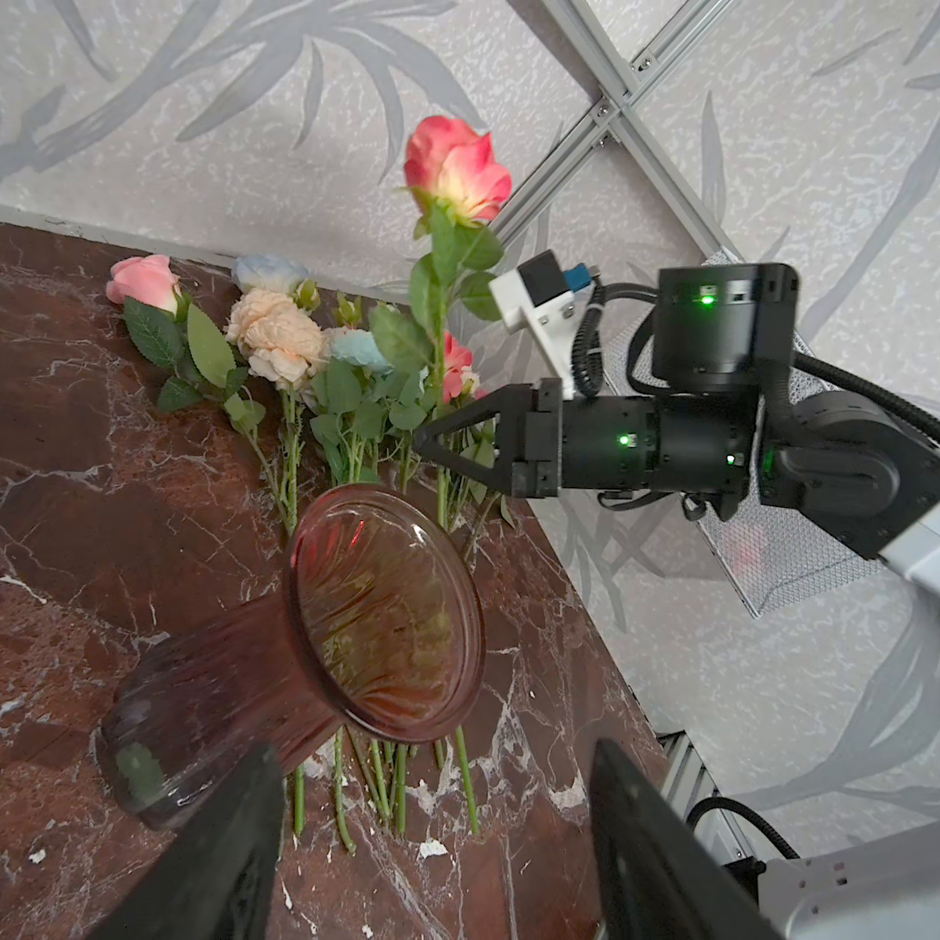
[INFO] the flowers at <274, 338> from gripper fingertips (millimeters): 436
